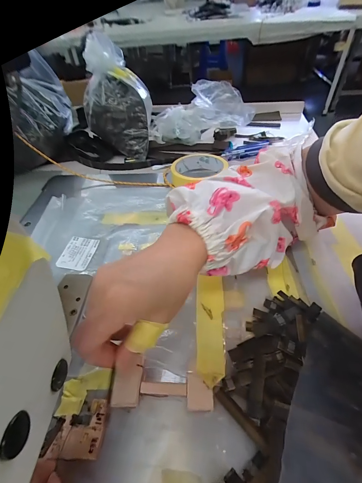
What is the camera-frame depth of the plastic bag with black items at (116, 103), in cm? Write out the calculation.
Opposite edges: (92, 31), (144, 160)
Physical size parallel to the image plane ≈ 26.2 cm
Size in the image = √((144 − 92)² + (160 − 31)²) = 139 px
Focal length ≈ 240 px
Distance = focal length × physical size / size in the image = 240 × 26.2 / 139 = 45.2 cm
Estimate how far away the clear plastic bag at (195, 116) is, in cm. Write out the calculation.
Opposite edges: (150, 138), (247, 104)
Physical size parallel to the image plane ≈ 21.9 cm
Size in the image = √((247 − 150)² + (138 − 104)²) = 103 px
Distance = focal length × physical size / size in the image = 240 × 21.9 / 103 = 51.0 cm
